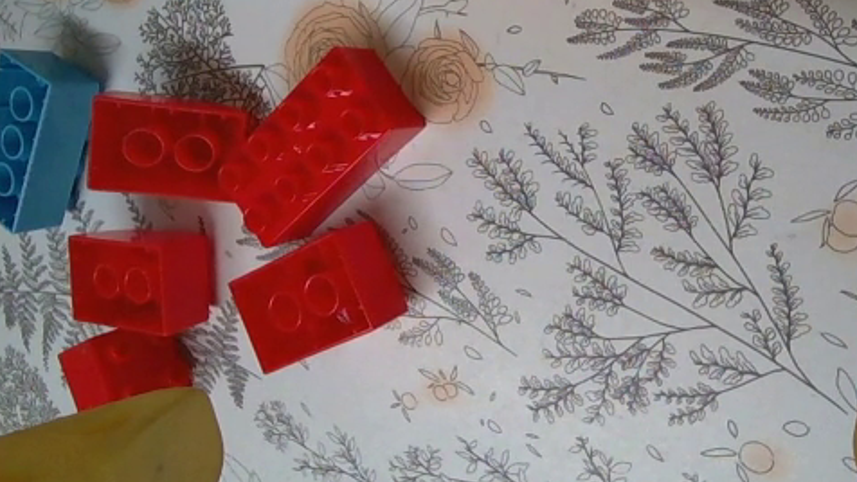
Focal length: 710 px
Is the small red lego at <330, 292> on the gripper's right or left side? left
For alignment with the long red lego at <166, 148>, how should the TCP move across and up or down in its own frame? 122 mm to the left / 28 mm down
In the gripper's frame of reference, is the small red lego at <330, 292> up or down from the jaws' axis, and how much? 57 mm down
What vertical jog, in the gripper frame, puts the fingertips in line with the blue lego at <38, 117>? 28 mm down
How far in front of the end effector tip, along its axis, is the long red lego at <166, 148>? approx. 145 mm
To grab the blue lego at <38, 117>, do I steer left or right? left
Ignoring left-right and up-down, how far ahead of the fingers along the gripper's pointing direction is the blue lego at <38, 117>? approx. 173 mm
